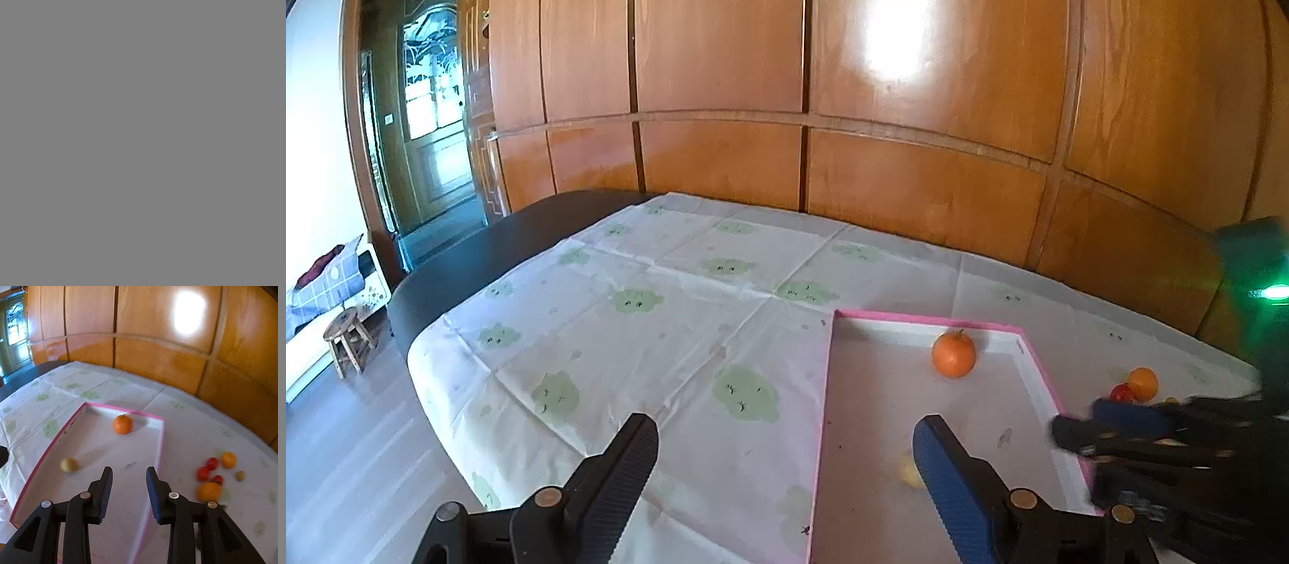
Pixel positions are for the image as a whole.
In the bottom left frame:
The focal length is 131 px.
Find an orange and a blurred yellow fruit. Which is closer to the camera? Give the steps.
Orange: pixel (123, 425), depth ≈ 24.5 cm
Blurred yellow fruit: pixel (69, 465), depth ≈ 19.8 cm
Comparison: 19.8 < 24.5
Answer: blurred yellow fruit
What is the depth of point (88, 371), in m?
0.495
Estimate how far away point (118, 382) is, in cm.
42.2
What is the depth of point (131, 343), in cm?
41.6
